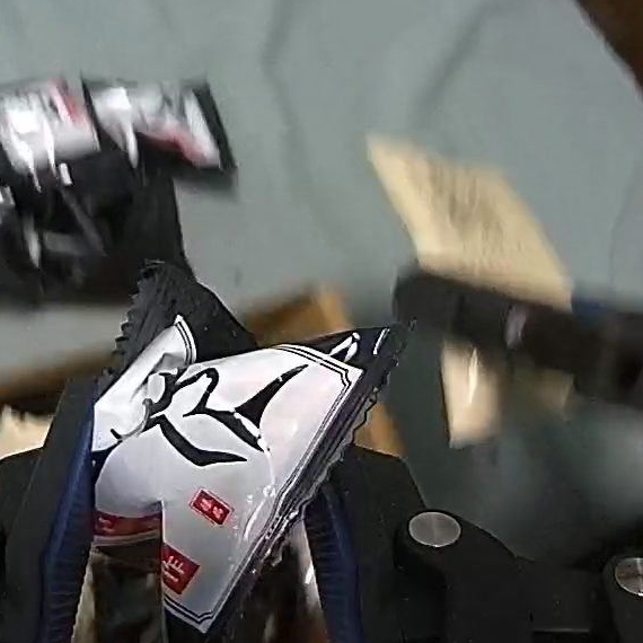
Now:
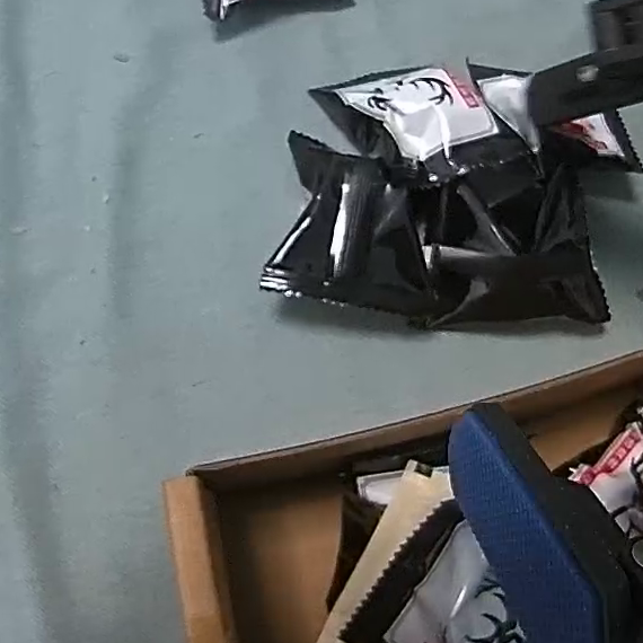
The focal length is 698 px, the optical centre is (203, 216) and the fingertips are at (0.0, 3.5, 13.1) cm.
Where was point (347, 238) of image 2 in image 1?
out of view
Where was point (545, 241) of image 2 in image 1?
[134, 234]
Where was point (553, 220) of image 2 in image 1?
[145, 216]
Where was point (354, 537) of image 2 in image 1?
out of view
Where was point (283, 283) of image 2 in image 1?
out of view
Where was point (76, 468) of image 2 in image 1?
out of view
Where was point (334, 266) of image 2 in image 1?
out of view
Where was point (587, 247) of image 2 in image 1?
[178, 236]
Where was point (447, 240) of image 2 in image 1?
[52, 234]
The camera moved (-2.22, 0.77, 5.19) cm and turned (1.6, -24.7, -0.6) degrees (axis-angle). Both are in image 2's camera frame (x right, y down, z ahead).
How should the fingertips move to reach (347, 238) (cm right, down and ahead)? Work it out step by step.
Same point in image 1: out of view, so can't triangulate
Estimated depth ≈ 21.4 cm
Right of the camera = (x - centre x) × depth / focal length = (347 - 203) × 21.4 / 698 = 4.4 cm
Down from the camera = (y - centre y) × depth / focal length = (238 - 216) × 21.4 / 698 = 0.7 cm
From the fingertips = (right, down, depth) - fingertips = (4.4, 0.7, 21.4) - (0.0, 3.5, 13.1) = (4.4, -2.8, 8.3) cm
Between the fingers? no
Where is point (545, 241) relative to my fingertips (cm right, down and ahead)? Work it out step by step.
Same point in image 1: (134, 234)
Lens distortion: too large to triangulate
Estimated depth ≈ 21.1 cm
Right of the camera ≈ 11.3 cm
Down from the camera ≈ 0.8 cm
From the fingertips = (right, down, depth) - fingertips = (11.3, 0.8, 21.1) - (0.0, 3.5, 13.1) = (11.3, -2.7, 8.0) cm
Between the fingers? no
